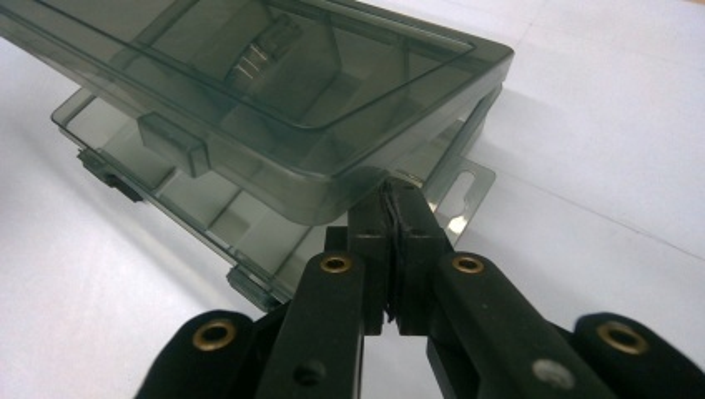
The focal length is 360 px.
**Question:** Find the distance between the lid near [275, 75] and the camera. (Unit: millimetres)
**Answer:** 178 mm

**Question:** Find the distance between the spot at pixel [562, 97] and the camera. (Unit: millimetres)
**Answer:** 192 mm

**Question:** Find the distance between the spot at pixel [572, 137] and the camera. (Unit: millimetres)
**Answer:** 180 mm

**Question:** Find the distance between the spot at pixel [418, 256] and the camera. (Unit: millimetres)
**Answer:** 78 mm

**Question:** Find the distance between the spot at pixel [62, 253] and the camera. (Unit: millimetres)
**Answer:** 202 mm

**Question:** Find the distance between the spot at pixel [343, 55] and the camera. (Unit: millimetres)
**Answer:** 184 mm

